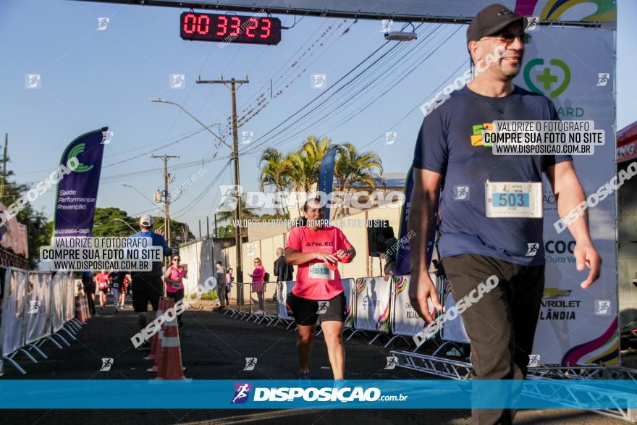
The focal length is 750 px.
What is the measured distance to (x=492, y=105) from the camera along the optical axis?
389 centimetres

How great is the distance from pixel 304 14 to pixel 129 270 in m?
4.98

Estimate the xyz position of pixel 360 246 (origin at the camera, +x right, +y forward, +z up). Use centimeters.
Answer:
(145, 2600, -118)

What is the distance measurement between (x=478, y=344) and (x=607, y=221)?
4.63 metres

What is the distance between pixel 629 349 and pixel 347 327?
5.65 meters

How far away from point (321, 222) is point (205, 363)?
11.2ft

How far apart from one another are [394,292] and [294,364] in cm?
350

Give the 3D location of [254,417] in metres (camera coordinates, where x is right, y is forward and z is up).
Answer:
(-0.51, 5.94, -1.63)

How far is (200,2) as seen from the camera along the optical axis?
1057cm

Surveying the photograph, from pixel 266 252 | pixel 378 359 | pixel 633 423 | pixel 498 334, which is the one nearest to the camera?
pixel 498 334

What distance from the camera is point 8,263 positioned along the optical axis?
18203 millimetres

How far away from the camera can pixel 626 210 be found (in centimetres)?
1210

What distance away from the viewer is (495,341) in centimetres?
339

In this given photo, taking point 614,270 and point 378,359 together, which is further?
point 378,359

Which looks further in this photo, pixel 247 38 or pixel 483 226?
pixel 247 38

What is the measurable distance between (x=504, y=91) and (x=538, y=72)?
13.2ft

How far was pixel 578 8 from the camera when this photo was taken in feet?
26.6

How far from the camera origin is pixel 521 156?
3830 mm

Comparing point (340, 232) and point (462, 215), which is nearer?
point (462, 215)

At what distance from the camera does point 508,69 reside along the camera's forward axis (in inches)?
150

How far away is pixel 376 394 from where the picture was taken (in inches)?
279

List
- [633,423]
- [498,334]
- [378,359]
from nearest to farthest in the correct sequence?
[498,334] → [633,423] → [378,359]

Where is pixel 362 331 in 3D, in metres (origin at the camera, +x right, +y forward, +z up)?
(0.87, 14.91, -2.37)
